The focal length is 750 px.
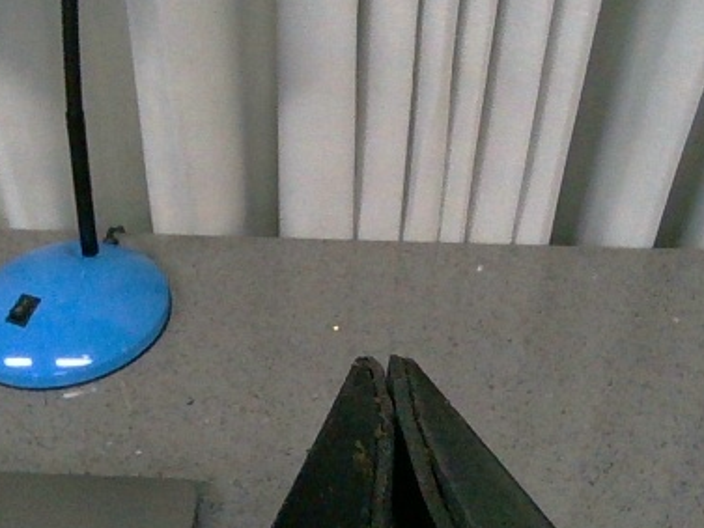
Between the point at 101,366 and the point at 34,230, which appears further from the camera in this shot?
the point at 34,230

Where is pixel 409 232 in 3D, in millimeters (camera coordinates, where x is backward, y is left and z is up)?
(-587, -45, 25)

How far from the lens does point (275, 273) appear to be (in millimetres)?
551

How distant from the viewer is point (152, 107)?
518 millimetres

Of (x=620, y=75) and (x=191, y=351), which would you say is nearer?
(x=191, y=351)

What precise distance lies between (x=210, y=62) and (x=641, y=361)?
1.134 ft

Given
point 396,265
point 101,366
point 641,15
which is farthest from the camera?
point 396,265

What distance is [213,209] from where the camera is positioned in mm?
576

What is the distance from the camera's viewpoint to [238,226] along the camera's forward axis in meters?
0.599

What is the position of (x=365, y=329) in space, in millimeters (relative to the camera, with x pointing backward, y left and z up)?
(-505, -8, -43)

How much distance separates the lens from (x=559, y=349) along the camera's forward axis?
1.628 ft

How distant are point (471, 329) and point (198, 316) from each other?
18.5 centimetres

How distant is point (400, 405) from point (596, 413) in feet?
1.301

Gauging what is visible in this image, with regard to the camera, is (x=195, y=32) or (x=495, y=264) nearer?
(x=195, y=32)

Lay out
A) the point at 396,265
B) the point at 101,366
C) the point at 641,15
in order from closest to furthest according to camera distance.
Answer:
the point at 101,366 → the point at 641,15 → the point at 396,265

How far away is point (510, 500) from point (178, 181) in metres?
0.509

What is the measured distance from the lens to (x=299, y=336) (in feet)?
1.631

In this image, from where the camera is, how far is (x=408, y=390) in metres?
0.091

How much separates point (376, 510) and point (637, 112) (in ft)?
1.721

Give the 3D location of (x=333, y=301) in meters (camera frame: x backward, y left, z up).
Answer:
(-0.527, 0.014, -0.026)

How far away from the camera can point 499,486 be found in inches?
3.03

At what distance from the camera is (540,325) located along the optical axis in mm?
516

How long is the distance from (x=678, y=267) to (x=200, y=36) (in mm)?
391
